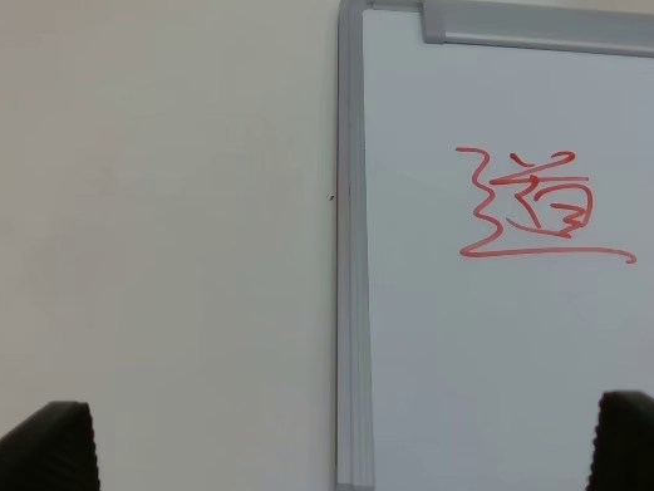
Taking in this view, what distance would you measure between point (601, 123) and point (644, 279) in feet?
0.420

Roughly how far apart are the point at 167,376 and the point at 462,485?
0.150 m

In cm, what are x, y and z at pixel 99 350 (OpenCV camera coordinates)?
(-11.4, 5.3, 38.3)

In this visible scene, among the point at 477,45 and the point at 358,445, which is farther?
the point at 477,45

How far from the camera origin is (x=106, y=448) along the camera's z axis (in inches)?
13.90

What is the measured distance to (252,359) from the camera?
1.274 feet

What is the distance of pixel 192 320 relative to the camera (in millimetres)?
399

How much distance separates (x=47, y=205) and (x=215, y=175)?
0.097 metres

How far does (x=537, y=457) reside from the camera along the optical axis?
370 mm

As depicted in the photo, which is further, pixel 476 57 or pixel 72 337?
pixel 476 57

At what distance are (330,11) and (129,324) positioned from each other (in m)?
0.297

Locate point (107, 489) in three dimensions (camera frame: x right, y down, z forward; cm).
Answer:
(-9.7, 10.7, 34.1)

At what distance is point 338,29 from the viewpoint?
555mm

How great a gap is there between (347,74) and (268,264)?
6.65 inches

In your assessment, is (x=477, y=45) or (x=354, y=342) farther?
(x=477, y=45)

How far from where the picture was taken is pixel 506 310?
42.1 centimetres

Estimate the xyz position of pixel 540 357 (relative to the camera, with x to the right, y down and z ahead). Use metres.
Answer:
(0.112, 0.058, 0.405)

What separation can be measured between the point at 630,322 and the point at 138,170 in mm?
294

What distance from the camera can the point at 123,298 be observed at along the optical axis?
40.3cm

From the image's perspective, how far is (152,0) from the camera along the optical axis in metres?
0.557

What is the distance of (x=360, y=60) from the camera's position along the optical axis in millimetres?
533
